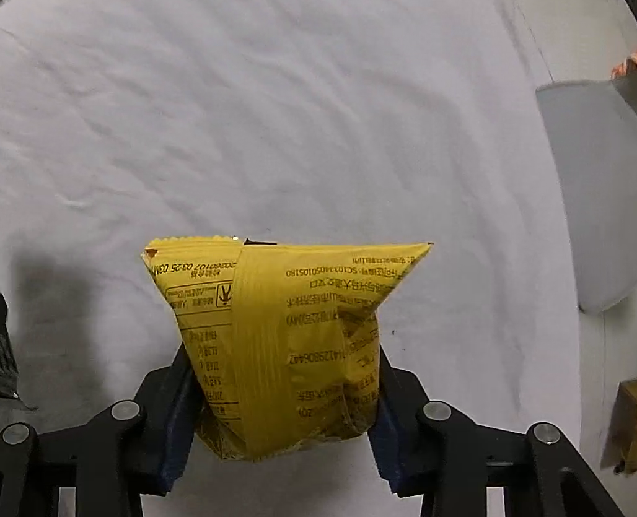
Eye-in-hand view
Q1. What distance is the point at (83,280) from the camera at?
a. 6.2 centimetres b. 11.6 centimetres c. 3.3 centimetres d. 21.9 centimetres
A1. d.

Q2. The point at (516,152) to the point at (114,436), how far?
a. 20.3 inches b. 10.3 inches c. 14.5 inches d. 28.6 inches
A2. b.

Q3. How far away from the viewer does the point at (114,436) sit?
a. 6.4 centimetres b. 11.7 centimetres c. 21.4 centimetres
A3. a.

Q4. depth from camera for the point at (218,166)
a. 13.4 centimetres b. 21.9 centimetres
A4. b.

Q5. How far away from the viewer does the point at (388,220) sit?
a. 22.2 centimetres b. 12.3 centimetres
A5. a.

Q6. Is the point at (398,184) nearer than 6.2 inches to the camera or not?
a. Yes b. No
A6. b.

